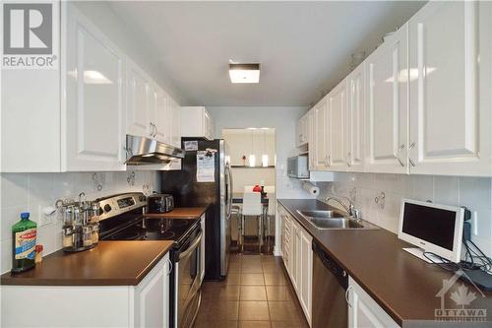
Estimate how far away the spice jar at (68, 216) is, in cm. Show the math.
Edges: (68, 206), (67, 226)
Physical span ≈ 11.7 cm
Apparent span = √((68 − 67)² + (226 − 206)²) = 20 px
Focal length ≈ 240 px
Depth = focal length × physical span ÷ apparent span = 240 × 11.7 ÷ 20 = 140.4 cm
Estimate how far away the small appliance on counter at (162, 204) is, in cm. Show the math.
Edges: (146, 203), (174, 203)
Physical span ≈ 29.0 cm
Apparent span = 174 − 146 = 28 px
Depth = focal length × physical span ÷ apparent span = 240 × 29.0 ÷ 28 = 248.6 cm
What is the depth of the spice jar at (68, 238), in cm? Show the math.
Edges: (67, 227), (67, 247)
Physical span ≈ 11.8 cm
Apparent span = 247 − 227 = 20 px
Depth = focal length × physical span ÷ apparent span = 240 × 11.8 ÷ 20 = 141.6 cm
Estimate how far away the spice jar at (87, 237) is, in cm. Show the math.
Edges: (87, 225), (87, 247)
Physical span ≈ 13.1 cm
Apparent span = 247 − 225 = 22 px
Depth = focal length × physical span ÷ apparent span = 240 × 13.1 ÷ 22 = 142.9 cm
